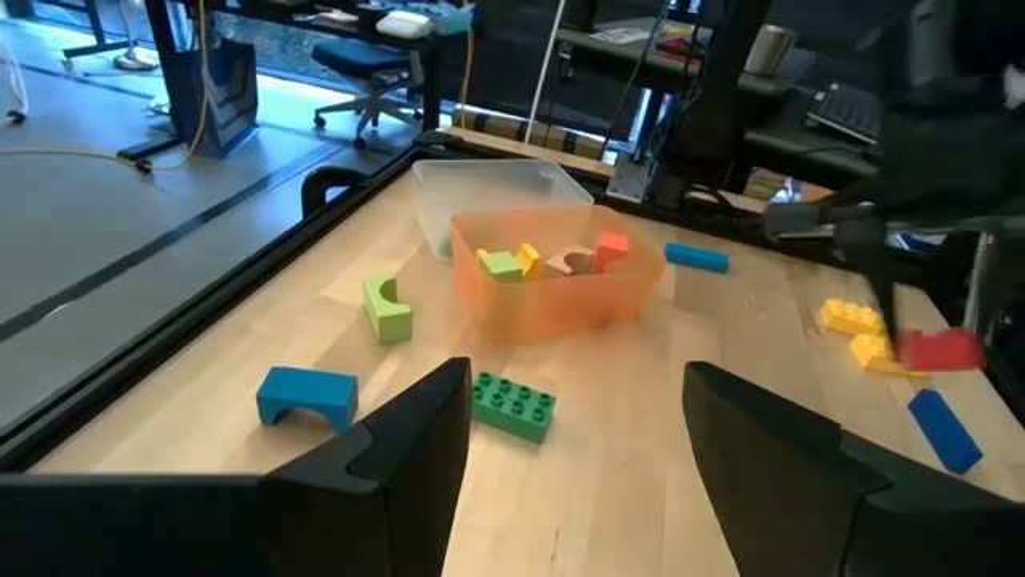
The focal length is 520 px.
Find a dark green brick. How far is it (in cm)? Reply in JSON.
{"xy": [514, 407], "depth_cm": 37.9}
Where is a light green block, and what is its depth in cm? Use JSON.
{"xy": [389, 313], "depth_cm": 43.5}
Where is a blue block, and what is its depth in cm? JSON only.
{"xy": [955, 447], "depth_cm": 42.1}
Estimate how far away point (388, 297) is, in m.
0.475
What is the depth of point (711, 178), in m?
0.760
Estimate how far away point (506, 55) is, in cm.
313.3
